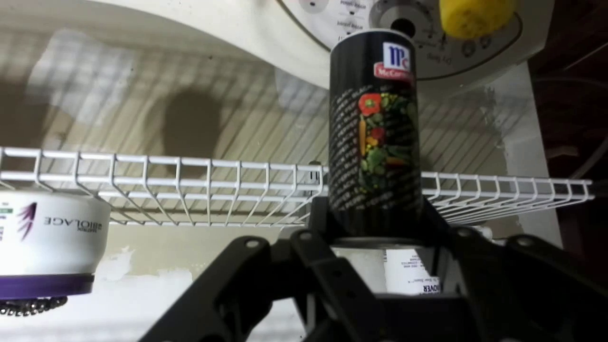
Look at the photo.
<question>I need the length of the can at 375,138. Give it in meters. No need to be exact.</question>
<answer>0.09 meters</answer>
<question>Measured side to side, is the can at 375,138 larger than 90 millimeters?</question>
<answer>No</answer>
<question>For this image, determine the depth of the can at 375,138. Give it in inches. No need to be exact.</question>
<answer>5 inches</answer>
